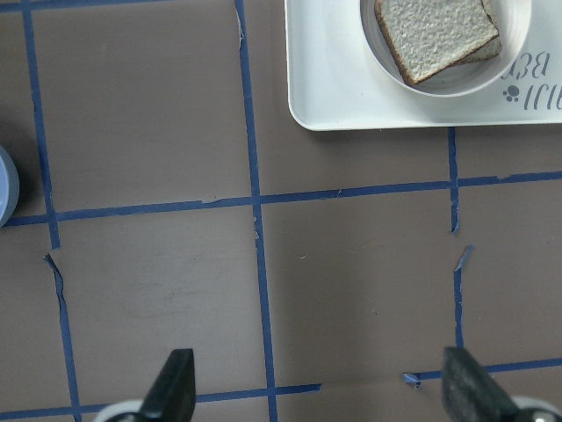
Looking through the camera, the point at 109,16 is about 18 inches away.
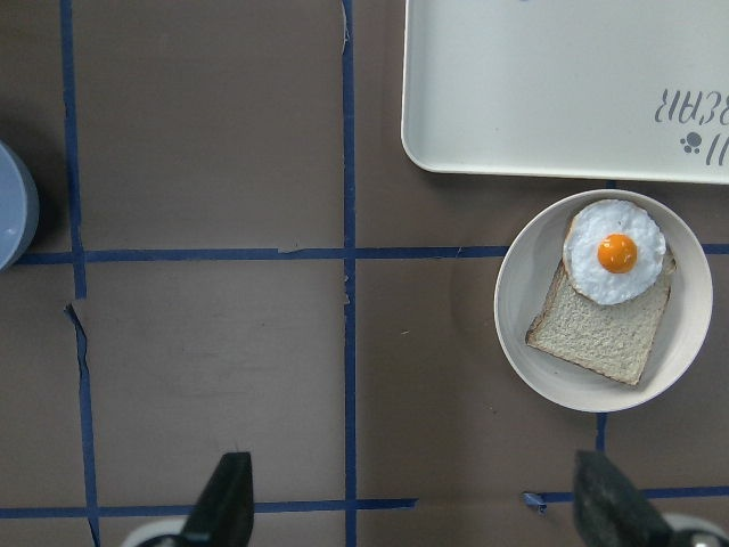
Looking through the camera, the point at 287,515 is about 21 inches away.
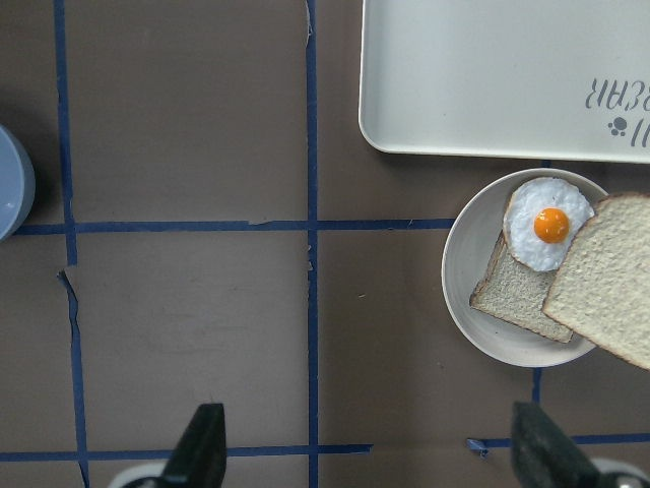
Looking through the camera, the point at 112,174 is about 18 inches away.
